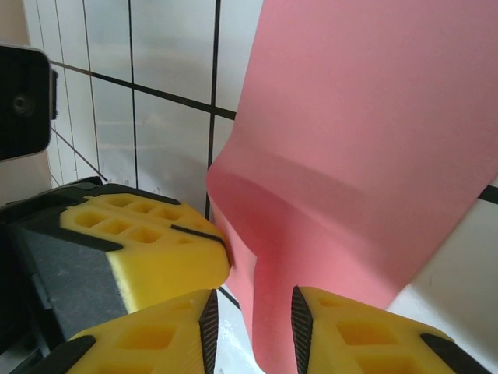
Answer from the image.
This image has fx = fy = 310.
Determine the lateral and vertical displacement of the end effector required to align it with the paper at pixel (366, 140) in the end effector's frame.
35 millimeters right, then 43 millimeters up.
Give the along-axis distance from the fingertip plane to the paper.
25 millimeters.
